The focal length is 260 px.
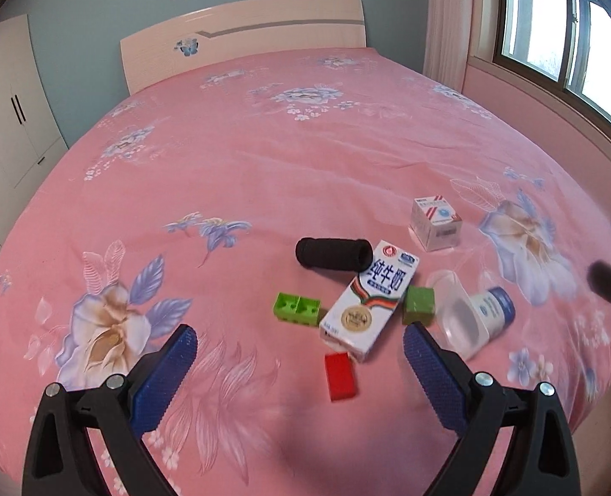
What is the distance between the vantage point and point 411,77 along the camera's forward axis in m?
0.91

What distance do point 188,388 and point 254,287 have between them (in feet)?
0.42

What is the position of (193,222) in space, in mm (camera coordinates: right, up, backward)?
(-157, 36, -341)

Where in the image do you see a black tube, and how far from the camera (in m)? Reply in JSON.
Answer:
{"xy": [333, 254], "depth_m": 0.249}

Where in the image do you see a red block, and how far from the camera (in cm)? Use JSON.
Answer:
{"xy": [341, 375], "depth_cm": 19.5}

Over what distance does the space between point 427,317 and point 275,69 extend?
126.9 cm

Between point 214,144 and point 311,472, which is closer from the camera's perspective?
point 311,472

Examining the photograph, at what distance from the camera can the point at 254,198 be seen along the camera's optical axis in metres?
0.37

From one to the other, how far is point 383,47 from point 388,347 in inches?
84.99

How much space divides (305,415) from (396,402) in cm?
8.1

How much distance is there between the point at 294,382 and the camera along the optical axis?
8.14 inches

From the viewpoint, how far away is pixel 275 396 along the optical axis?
198mm

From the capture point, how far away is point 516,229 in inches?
11.94

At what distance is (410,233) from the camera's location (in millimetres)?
315

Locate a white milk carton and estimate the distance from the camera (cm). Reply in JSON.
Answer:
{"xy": [367, 303], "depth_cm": 22.4}

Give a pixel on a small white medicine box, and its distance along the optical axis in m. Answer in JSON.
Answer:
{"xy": [437, 223], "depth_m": 0.266}

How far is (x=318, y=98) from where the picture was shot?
0.67 m

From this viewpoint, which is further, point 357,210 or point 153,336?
point 357,210

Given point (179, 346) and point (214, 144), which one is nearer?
point (179, 346)

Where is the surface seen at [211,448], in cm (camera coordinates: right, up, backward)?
(-8.0, -17.1, -16.1)

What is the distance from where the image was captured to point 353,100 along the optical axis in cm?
65.3
